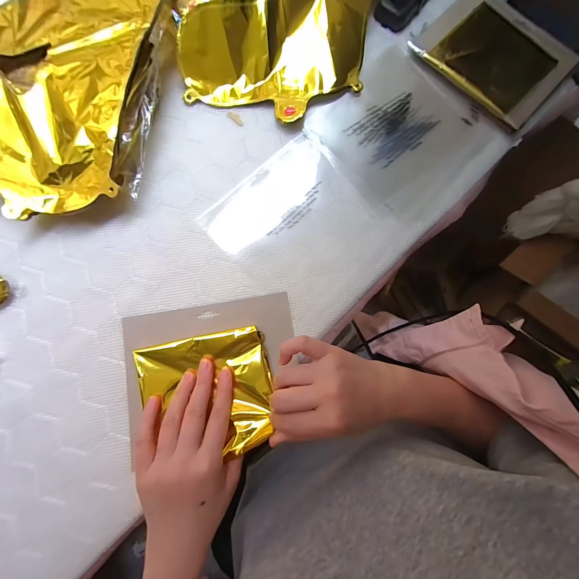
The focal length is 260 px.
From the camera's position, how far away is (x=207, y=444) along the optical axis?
0.249 metres

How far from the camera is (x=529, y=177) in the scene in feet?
1.804

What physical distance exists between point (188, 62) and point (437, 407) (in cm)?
52.0

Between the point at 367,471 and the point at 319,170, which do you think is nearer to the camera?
the point at 367,471

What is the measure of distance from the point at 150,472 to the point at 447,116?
56.6 cm

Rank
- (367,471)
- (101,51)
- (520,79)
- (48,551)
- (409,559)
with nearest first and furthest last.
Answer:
1. (409,559)
2. (367,471)
3. (48,551)
4. (101,51)
5. (520,79)

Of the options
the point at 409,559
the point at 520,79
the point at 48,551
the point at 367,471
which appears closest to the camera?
the point at 409,559

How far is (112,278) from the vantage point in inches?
12.31

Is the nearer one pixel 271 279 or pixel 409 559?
pixel 409 559

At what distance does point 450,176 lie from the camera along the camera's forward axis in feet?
1.208

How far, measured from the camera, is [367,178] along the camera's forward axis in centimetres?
35.6

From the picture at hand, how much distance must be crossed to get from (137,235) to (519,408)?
17.22 inches

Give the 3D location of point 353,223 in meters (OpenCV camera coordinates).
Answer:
(0.084, -0.086, 0.343)

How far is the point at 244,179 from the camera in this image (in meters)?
0.346

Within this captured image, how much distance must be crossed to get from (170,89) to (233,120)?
0.313 feet

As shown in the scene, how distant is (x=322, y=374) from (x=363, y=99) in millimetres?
386

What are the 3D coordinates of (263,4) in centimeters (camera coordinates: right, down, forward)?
(-3.3, -36.7, 33.9)

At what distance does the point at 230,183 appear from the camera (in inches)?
13.55

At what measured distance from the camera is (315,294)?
32.6 cm

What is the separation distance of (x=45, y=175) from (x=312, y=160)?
312mm

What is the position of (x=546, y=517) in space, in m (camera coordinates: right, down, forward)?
(0.159, 0.141, 0.162)

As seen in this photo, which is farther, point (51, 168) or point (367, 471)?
point (51, 168)

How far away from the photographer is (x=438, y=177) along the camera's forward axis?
367mm
